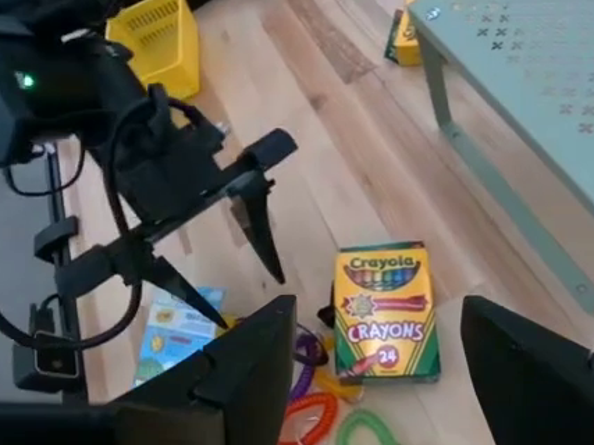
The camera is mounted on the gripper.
How far off is the surface at <475, 305> from whoever took this picture?

9.6 cm.

Camera-to-surface at <137, 270> range?

29.7 cm.

I'd like the distance from the camera to the surface at <319, 15>.

56.6 cm.

the depth at the surface at <226, 373>?

6.7 cm.

Tell me how far into the scene the surface at <220, 376> sits, measured from the camera.

6.6 cm.

